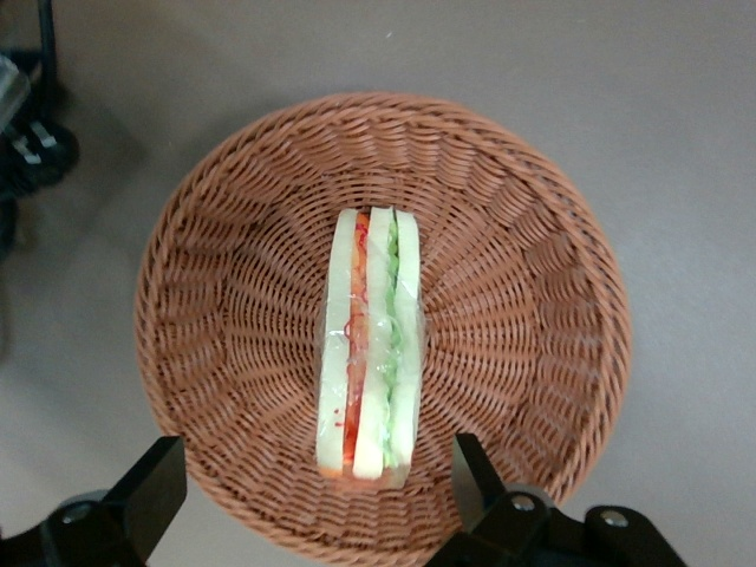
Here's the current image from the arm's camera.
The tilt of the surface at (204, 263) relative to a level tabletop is 61 deg.
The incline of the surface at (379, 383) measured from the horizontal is 43 deg.
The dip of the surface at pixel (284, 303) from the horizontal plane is 5 deg.
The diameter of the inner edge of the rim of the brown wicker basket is 27 centimeters.
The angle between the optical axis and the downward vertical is 12 deg.
